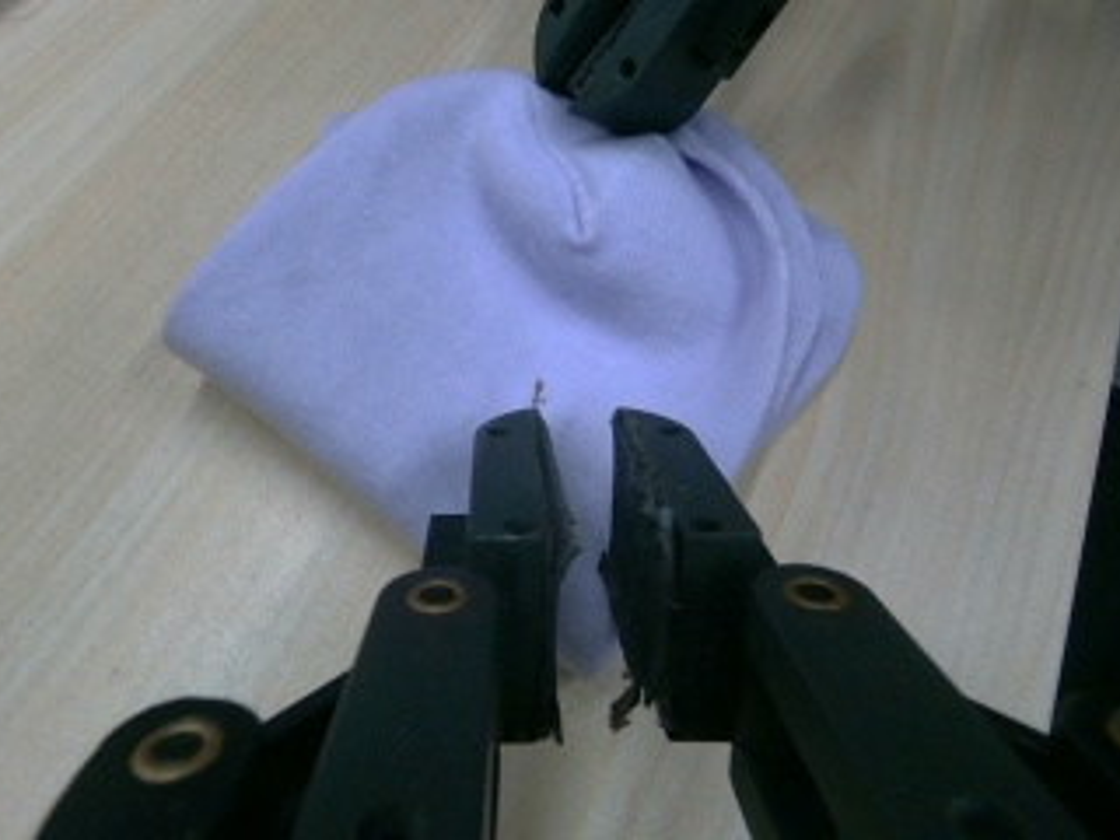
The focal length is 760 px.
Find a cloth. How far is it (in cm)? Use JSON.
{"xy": [488, 250], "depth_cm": 12.1}
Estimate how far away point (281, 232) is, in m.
0.116
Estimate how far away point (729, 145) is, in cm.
13.3
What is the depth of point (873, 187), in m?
0.160
